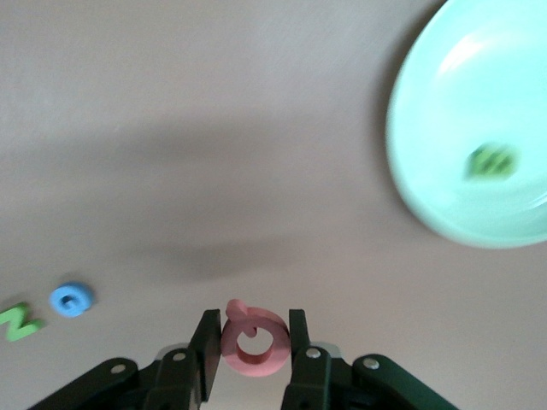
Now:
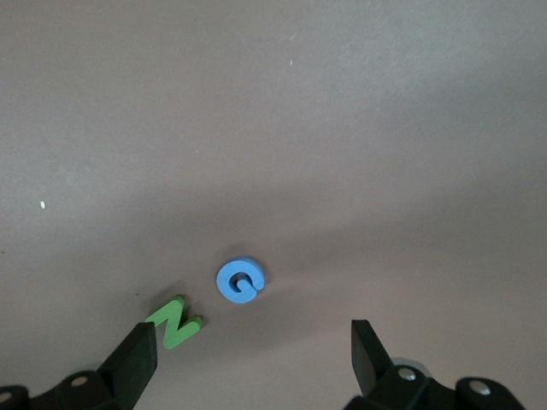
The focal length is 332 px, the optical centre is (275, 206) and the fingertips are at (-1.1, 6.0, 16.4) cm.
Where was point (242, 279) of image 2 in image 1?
[71, 300]
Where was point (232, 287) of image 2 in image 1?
[62, 305]
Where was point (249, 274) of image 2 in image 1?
[76, 298]
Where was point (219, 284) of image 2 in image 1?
[51, 301]
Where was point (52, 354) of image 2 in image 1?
out of view
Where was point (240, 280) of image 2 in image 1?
[69, 301]
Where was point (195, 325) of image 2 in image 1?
[34, 326]
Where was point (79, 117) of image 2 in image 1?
out of view
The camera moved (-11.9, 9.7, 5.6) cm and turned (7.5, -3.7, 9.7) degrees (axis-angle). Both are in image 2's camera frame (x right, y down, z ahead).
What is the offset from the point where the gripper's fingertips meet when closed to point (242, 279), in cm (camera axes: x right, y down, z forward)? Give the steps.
Same point in image 1: (71, 300)
Lens distortion: small
Corrected for the turn = (71, 300) rotated by (-7.5, 3.7, -9.7) degrees = (112, 377)
Shift in x = 112 - 242 = -130 px
Pixels from centre = 112 - 275 = -163 px
Depth = (focal length * move right - pixels from centre * move ahead) / shift = (332 * (-11.9) - (-163) * 5.6) / (-130) = (-3950.8 - (-912.8)) / (-130) = -3038 / (-130) = 23.4 cm
Right of the camera = (x - centre x) * depth / focal length = (242 - 275) * 23.4 / 332 = -2.3 cm
Down from the camera = (y - centre y) * depth / focal length = (279 - 206) * 23.4 / 332 = 5.1 cm
From the fingertips = (right, down, depth) - fingertips = (-2.3, 5.1, 23.4) - (-1.1, 6.0, 16.4) = (-1.2, -0.9, 7.0) cm
Would closing now pinch that exact spot? no
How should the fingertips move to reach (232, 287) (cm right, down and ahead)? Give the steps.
Same point in image 1: (62, 305)
Lens distortion: small
Corrected for the turn = (62, 305) rotated by (-7.5, 3.7, -9.7) degrees = (104, 384)
Shift in x = 104 - 232 = -128 px
Pixels from centre = 104 - 275 = -171 px
Depth = (focal length * move right - pixels from centre * move ahead) / shift = (332 * (-11.9) - (-171) * 5.6) / (-128) = (-3950.8 - (-957.6)) / (-128) = -2993.2 / (-128) = 23.4 cm
Right of the camera = (x - centre x) * depth / focal length = (232 - 275) * 23.4 / 332 = -3.0 cm
Down from the camera = (y - centre y) * depth / focal length = (287 - 206) * 23.4 / 332 = 5.7 cm
From the fingertips = (right, down, depth) - fingertips = (-3.0, 5.7, 23.4) - (-1.1, 6.0, 16.4) = (-1.9, -0.3, 7.0) cm
Would closing now pinch that exact spot? no
